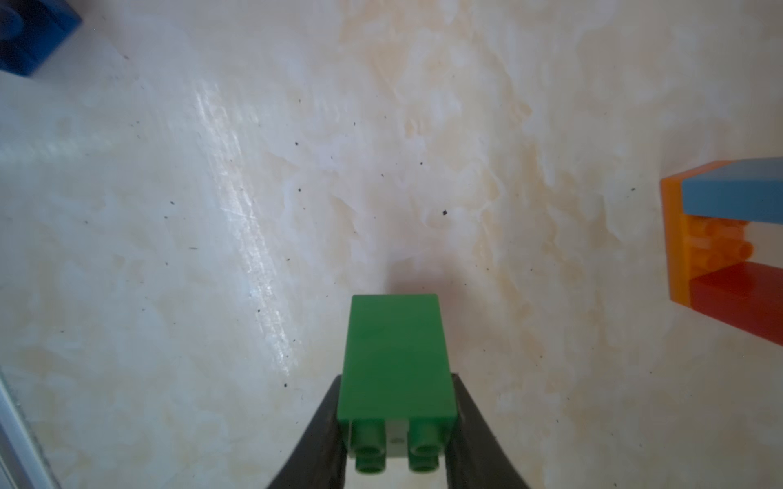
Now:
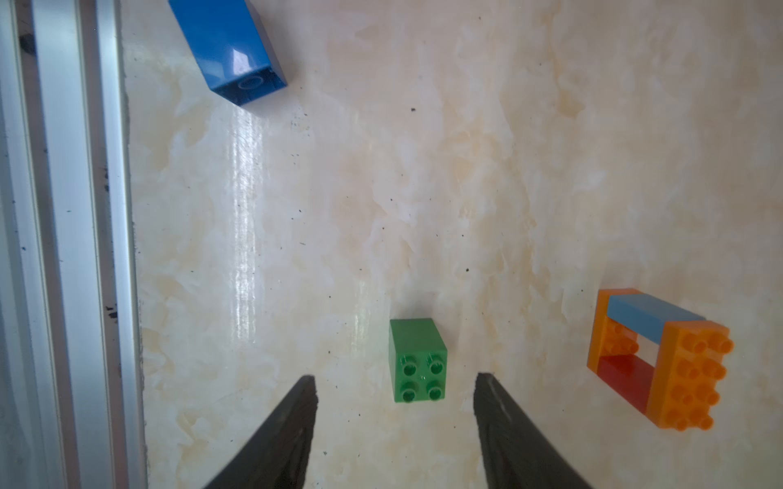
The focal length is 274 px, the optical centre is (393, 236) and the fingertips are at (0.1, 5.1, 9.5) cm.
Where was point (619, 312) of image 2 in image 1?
[705, 200]
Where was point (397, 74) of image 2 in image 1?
out of view
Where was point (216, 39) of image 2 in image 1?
out of view
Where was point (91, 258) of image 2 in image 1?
out of view
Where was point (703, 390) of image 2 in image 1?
out of view
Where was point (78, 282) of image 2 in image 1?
out of view
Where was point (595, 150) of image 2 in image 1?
out of view
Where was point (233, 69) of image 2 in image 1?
out of view
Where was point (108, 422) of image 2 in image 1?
out of view
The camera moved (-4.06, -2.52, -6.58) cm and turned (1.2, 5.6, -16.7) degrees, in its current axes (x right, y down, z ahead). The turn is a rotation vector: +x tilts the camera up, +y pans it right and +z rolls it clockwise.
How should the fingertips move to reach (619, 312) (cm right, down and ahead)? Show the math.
Same point in image 1: (705, 200)
Lens distortion: small
Corrected for the turn = (705, 200) rotated by (-1.2, -5.6, 16.7) degrees = (647, 288)
Parallax in x = 647 - 619 = 28 px
Pixels from centre = 647 - 393 = 254 px
Depth = (focal length · move right - pixels from centre · move ahead) / parallax = (274 · (-4.06) - 254 · (-6.58)) / 28 = (-1112.44 - (-1671.32)) / 28 = 558.88 / 28 = 20.0 cm
Right of the camera ≈ 16.5 cm
Down from the camera ≈ 5.2 cm
From the fingertips = (right, down, depth) - fingertips = (16.5, 5.2, 20.0) - (0.1, 5.1, 9.5) = (16.4, 0.1, 10.5) cm
Between the fingers? no
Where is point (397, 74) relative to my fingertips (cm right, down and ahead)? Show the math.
Same point in image 1: out of view, so can't triangulate
Depth ≈ 16.9 cm
Right of the camera ≈ 0.3 cm
Down from the camera ≈ -9.3 cm
From the fingertips = (right, down, depth) - fingertips = (0.3, -9.3, 16.9) - (0.1, 5.1, 9.5) = (0.2, -14.4, 7.4) cm
Between the fingers? no
